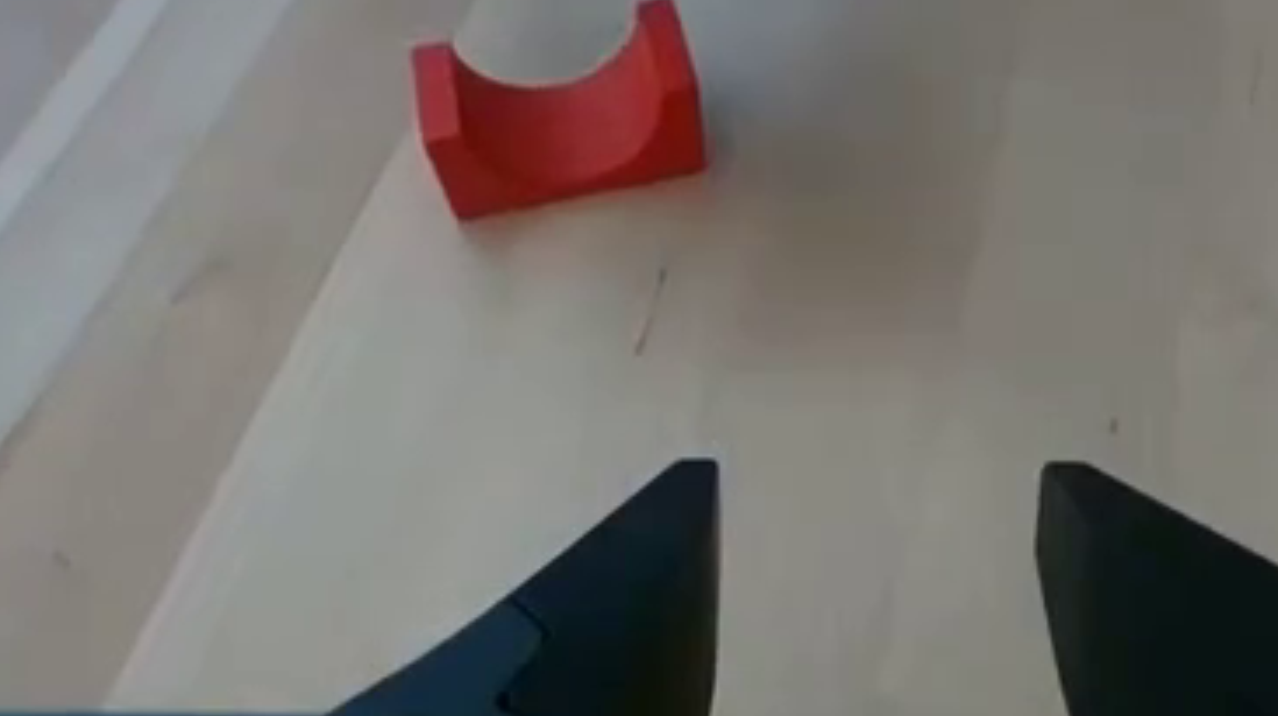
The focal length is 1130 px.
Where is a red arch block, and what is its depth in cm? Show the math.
Pixel: (532, 144)
Opposite edges: (425, 137), (695, 81)
Size in pixels = √((695 - 425)² + (137 - 81)²) = 276 px
True size ≈ 5.9 cm
Depth = focal length · true size / size in pixels = 1130 · 5.9 / 276 = 24.2 cm
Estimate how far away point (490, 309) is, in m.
0.251
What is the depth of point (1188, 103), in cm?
27.4
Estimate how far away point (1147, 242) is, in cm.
25.5
